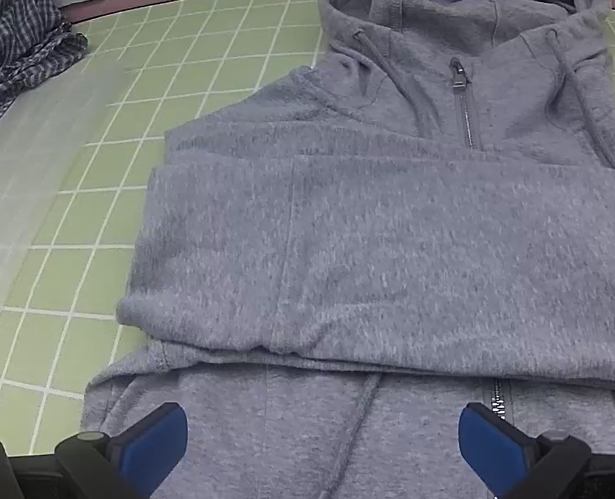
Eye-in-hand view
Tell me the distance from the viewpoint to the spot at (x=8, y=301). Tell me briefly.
Looks like 10.7 in.

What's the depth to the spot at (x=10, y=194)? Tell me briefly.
It's 13.0 in away.

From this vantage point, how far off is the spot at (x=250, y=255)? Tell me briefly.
That's 9.0 in.

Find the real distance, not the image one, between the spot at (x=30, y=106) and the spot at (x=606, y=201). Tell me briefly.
I get 18.4 in.

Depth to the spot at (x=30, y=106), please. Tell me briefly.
Roughly 15.8 in.

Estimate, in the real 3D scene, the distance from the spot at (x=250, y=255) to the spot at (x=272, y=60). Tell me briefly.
Somewhere around 8.0 in.

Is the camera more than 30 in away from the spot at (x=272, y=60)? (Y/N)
N.

